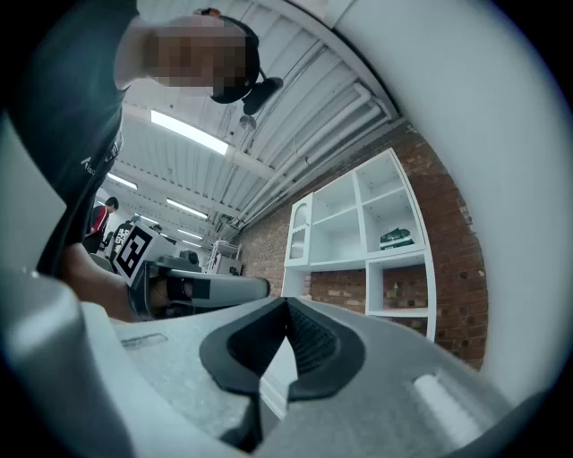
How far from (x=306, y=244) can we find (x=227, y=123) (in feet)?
6.396

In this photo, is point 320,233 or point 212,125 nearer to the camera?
point 320,233

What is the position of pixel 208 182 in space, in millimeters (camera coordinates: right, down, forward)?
(-1818, -1036, 2765)

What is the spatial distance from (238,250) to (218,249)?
0.597m

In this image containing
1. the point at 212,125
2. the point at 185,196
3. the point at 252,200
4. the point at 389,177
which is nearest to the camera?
the point at 389,177

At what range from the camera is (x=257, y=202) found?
280.5 cm

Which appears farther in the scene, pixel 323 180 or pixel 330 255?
pixel 323 180

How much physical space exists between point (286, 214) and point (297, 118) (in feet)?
4.577

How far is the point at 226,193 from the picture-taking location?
3.085m

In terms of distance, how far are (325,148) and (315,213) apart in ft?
2.673

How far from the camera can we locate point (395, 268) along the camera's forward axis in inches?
28.04

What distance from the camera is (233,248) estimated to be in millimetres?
3657

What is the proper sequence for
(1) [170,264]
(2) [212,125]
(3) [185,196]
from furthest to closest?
(3) [185,196]
(2) [212,125]
(1) [170,264]

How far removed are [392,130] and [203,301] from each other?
1.813 metres

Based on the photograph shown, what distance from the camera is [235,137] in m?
1.738

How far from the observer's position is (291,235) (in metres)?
1.253

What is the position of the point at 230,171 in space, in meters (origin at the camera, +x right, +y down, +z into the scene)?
(-1.096, -1.096, 2.388)

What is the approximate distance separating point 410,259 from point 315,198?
88.2cm

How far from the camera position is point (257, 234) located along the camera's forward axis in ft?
9.754

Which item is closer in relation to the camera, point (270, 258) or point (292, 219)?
point (292, 219)

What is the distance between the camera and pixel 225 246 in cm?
357.8

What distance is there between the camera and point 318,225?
1072 millimetres

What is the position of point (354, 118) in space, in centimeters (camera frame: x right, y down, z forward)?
(68.9, -113.2, 108.5)
